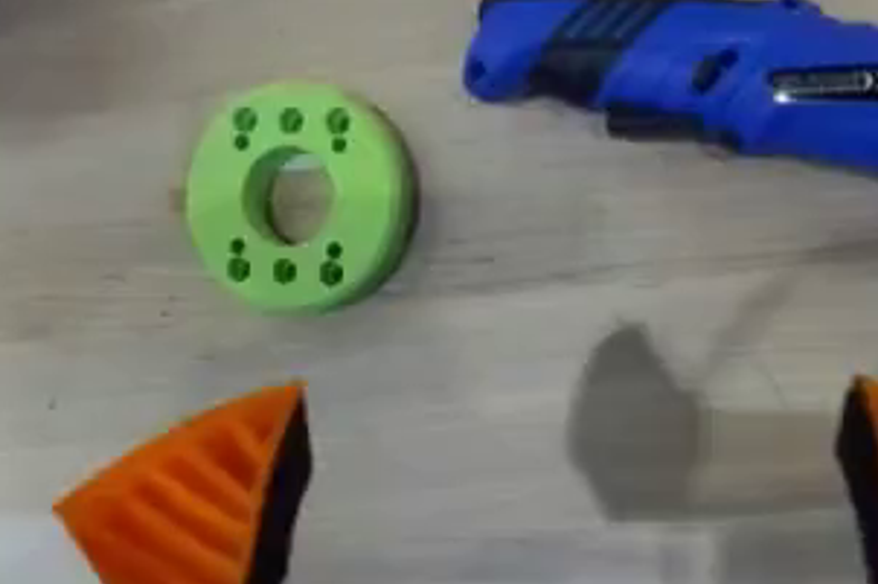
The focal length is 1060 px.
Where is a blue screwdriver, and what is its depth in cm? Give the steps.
Location: (768, 79)
Edges: (796, 156), (817, 6)
Apparent span = sqrt((817 - 796)^2 + (156 - 6)^2) = 151 px
Actual span ≈ 5.0 cm
Distance from the camera = focal length * actual span / apparent span = 1060 * 5.0 / 151 = 35.1 cm
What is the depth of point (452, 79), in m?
0.410
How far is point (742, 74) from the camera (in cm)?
34.6
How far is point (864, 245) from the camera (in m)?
0.379
